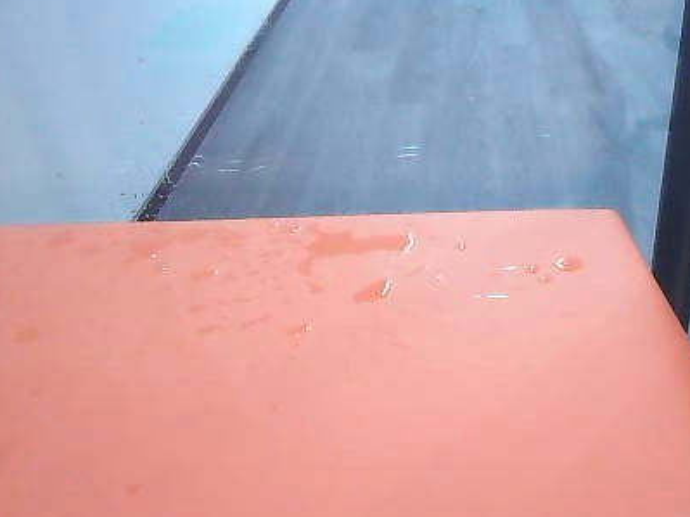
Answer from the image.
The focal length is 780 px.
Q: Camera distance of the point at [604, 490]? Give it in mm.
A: about 298 millimeters
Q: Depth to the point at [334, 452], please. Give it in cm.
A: about 33.5 centimeters
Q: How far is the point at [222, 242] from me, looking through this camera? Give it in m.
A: about 0.489 meters
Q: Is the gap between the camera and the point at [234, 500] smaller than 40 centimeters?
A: yes
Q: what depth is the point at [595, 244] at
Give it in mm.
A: about 441 millimeters
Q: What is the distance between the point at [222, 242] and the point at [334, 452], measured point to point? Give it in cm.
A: about 19.2 centimeters
